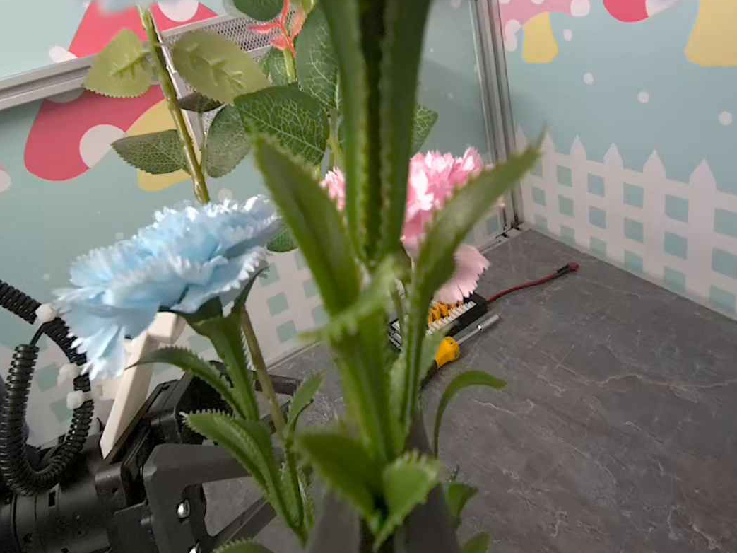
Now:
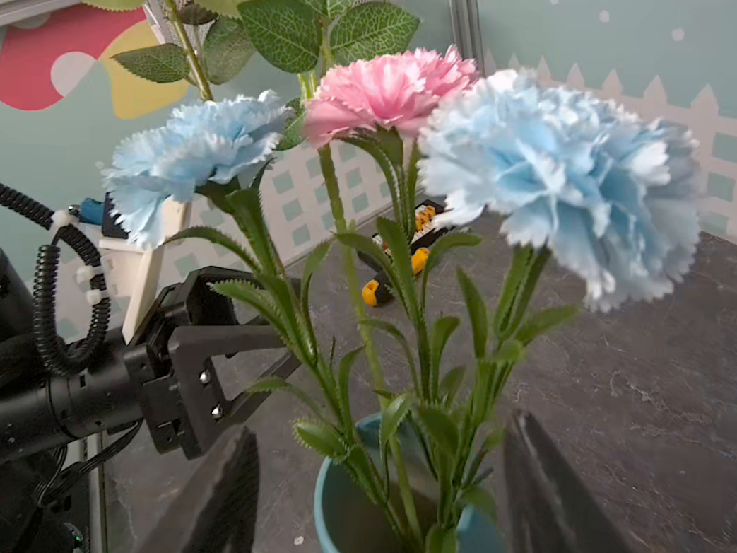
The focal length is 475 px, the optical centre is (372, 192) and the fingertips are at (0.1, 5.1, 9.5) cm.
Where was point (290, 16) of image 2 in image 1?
[293, 109]
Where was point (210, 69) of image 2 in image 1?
[209, 160]
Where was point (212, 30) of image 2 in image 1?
[217, 117]
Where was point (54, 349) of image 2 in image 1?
[18, 466]
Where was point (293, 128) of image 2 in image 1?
[285, 235]
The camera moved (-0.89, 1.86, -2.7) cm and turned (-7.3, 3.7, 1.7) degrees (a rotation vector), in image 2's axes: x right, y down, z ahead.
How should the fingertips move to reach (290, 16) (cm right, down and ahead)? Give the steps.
Match in image 1: (293, 109)
Lens distortion: small
Corrected for the turn = (293, 109) rotated by (7.3, -3.7, -1.7) degrees = (255, 46)
Disparity in x = 255 − 290 = -35 px
Pixels from centre = 255 − 372 = -117 px
Depth = (focal length × move right − pixels from centre × move ahead) ÷ disparity = (475 × (-0.89) − (-117) × (-2.7)) ÷ (-35) = (-422.75 − 315.9) ÷ (-35) = -738.65 ÷ (-35) = 21.1 cm
Right of the camera ≈ -3.6 cm
Down from the camera ≈ -7.3 cm
From the fingertips = (right, down, depth) − fingertips = (-3.6, -7.3, 21.1) − (0.1, 5.1, 9.5) = (-3.7, -12.4, 11.6) cm
Between the fingers? no
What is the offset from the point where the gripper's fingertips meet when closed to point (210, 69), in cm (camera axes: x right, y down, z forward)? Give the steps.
Match in image 1: (209, 160)
Lens distortion: small
Corrected for the turn = (209, 160) rotated by (7.3, -3.7, -1.7) degrees = (169, 102)
Disparity in x = 169 − 210 = -41 px
Pixels from centre = 169 − 372 = -203 px
Depth = (focal length × move right − pixels from centre × move ahead) ÷ disparity = (475 × (-0.89) − (-203) × (-2.7)) ÷ (-41) = (-422.75 − 548.1) ÷ (-41) = -970.85 ÷ (-41) = 23.7 cm
Right of the camera ≈ -8.1 cm
Down from the camera ≈ -5.7 cm
From the fingertips = (right, down, depth) − fingertips = (-8.1, -5.7, 23.7) − (0.1, 5.1, 9.5) = (-8.2, -10.8, 14.2) cm
Between the fingers? no
